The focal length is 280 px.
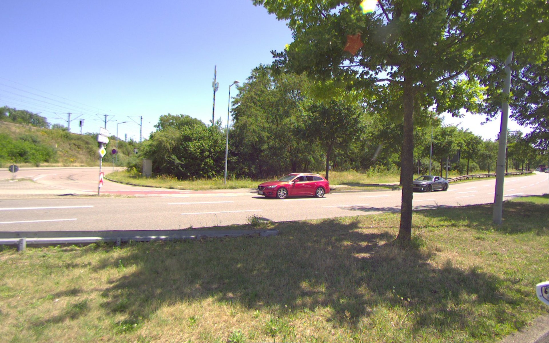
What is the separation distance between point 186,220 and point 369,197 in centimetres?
1143

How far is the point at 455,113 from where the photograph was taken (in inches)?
247

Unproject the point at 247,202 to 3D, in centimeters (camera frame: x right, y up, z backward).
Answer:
(-133, -125, -1285)

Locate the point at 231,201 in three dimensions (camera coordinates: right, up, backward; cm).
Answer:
(-214, -125, -1329)

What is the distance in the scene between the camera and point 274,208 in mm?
11092

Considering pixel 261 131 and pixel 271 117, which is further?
pixel 271 117

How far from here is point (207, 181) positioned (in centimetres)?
2483

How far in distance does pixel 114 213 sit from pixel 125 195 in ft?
20.3

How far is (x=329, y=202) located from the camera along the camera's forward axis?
13.4 m

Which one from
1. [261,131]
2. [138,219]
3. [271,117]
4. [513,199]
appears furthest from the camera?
[271,117]

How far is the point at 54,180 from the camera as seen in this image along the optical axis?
22.4 metres

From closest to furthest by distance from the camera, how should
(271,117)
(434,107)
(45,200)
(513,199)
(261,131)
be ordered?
(434,107) < (45,200) < (513,199) < (261,131) < (271,117)

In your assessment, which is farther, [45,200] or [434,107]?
[45,200]

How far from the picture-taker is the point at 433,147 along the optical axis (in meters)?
35.0

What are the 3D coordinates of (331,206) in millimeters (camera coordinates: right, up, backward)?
(2305, -1325, -11763)

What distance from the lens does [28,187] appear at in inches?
657

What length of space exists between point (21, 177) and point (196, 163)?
13.7 meters

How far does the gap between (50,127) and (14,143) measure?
17.4 m

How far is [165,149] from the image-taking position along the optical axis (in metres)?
28.8

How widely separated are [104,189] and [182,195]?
641 centimetres

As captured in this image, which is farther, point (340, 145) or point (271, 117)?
point (271, 117)

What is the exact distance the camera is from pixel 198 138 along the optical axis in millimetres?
28703

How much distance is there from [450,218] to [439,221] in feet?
1.81
